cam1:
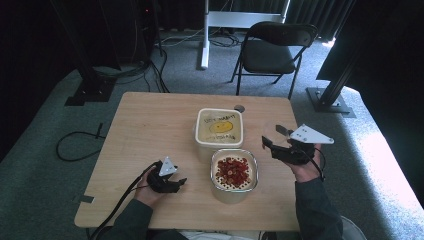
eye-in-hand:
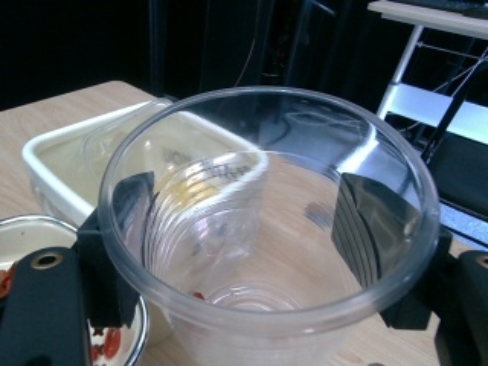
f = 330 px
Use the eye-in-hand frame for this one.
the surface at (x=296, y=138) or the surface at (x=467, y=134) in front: surface at (x=296, y=138)
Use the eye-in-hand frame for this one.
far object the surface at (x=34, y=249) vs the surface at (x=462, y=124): surface at (x=462, y=124)
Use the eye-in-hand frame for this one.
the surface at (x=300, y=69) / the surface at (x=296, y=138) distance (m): 1.81
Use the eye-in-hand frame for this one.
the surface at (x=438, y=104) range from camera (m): 1.59
